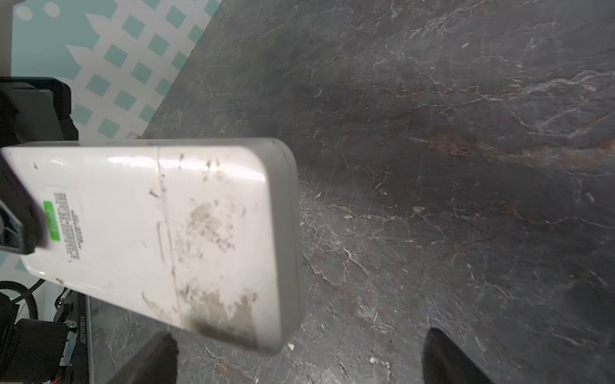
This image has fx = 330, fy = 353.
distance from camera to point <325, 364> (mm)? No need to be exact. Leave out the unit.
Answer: 193
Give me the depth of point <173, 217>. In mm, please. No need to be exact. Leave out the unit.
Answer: 92
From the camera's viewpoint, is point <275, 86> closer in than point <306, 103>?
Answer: No
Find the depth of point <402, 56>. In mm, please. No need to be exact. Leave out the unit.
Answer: 236
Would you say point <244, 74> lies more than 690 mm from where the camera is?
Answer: No
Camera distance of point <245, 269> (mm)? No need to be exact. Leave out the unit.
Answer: 86
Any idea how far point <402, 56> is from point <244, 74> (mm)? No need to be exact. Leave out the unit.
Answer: 220
